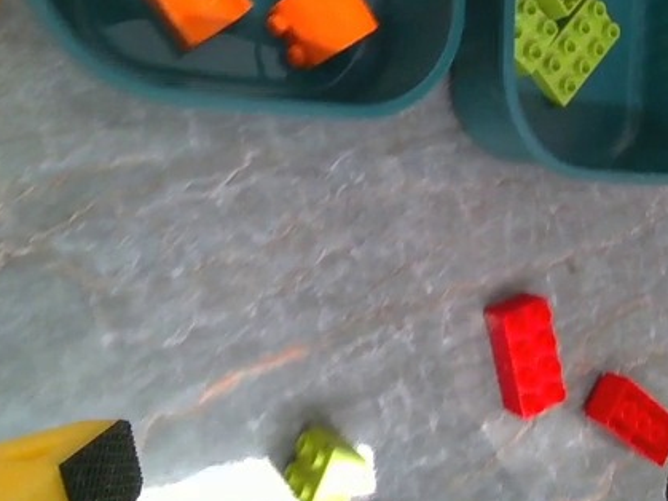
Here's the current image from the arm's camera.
Relative to the camera, the surface at (204, 246) sits at a depth of 29 cm.
Relative to the camera, the table @ (133, 249) sits at a depth of 28 cm.
Relative to the camera, the surface at (601, 185) sits at a depth of 38 cm.
